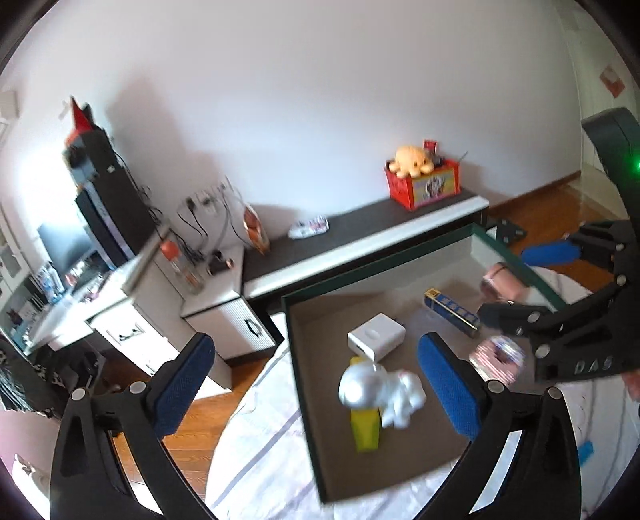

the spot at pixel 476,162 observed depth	120.8 cm
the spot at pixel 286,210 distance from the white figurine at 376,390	108.7 cm
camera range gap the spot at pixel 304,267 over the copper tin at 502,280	75.3 cm
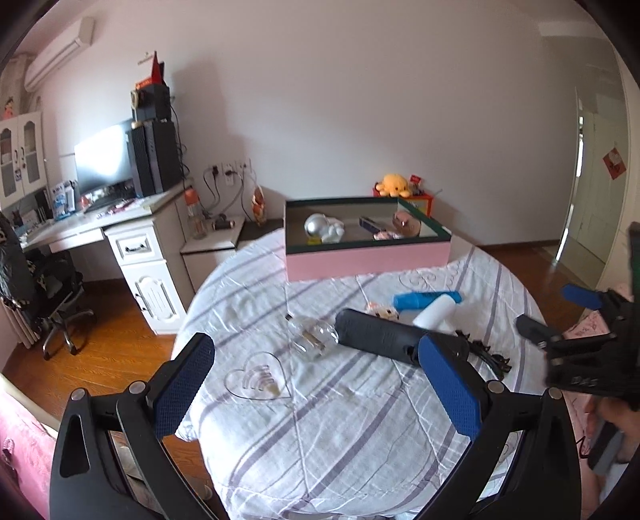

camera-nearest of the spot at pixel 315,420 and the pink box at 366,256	The spot at pixel 315,420
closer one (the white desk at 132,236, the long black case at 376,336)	The long black case
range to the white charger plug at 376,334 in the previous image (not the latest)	24.1 cm
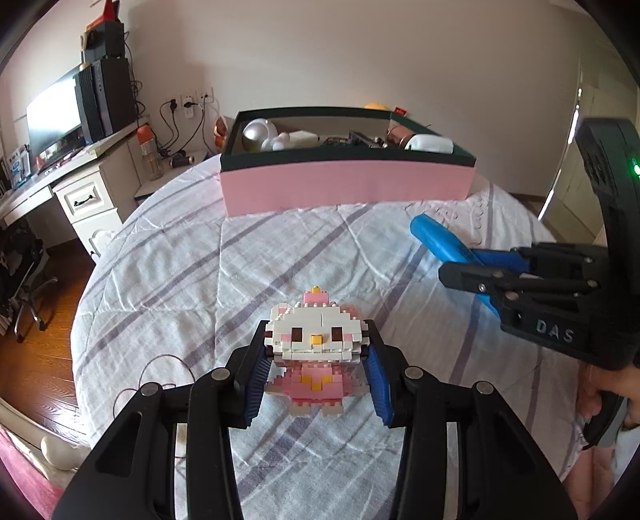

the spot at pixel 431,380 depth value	7.0 cm
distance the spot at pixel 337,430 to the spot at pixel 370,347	4.6 cm
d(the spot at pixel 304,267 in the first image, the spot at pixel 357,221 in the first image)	34.4 cm
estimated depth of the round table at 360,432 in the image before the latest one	17.3 cm
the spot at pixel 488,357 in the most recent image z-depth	12.1 cm
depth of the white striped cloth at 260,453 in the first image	19.5 cm
